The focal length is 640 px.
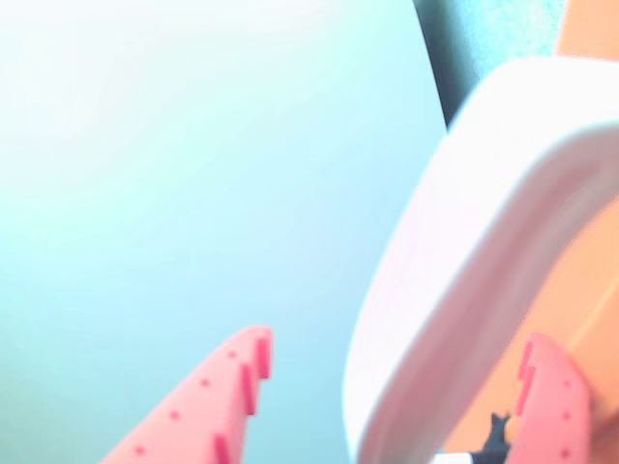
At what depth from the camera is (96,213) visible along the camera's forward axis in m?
0.480
